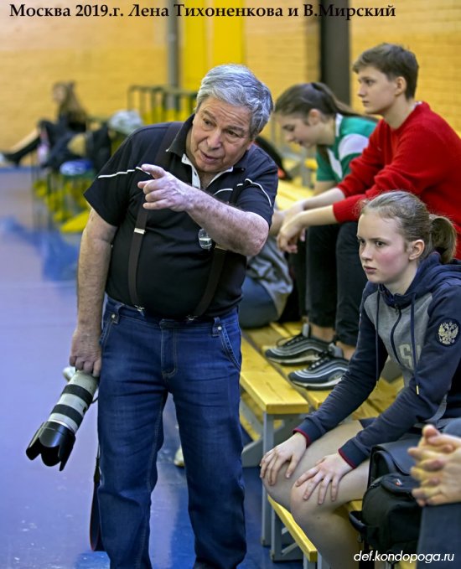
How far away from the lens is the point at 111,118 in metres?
11.5

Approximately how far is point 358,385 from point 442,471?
0.76m

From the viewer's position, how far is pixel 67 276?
8.16 meters

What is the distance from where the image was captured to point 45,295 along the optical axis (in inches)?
293

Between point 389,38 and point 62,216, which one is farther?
point 62,216

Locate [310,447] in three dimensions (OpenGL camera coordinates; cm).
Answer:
(23, -48, -276)

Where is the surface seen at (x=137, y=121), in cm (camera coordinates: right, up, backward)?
(-108, 188, -1098)

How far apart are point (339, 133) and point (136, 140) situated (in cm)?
158

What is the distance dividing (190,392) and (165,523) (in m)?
1.06

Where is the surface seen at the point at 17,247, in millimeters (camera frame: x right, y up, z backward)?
(-2086, 361, -9266)

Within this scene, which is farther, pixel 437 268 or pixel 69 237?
pixel 69 237

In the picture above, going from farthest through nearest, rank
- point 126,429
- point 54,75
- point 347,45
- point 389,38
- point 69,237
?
point 54,75, point 69,237, point 347,45, point 389,38, point 126,429

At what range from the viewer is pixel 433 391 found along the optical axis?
8.16 feet

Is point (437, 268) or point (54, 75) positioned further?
point (54, 75)

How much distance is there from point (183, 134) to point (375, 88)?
1.08 m

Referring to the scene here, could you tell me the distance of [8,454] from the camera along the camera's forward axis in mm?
4316

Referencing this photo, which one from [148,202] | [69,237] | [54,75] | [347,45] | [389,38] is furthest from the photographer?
[54,75]

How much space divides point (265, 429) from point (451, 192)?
42.8 inches

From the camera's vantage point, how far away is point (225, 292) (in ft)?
9.14

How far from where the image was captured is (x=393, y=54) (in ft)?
11.5

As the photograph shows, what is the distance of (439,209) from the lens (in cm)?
336

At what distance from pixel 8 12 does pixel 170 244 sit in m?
14.0

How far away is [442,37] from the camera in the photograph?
5.37 meters
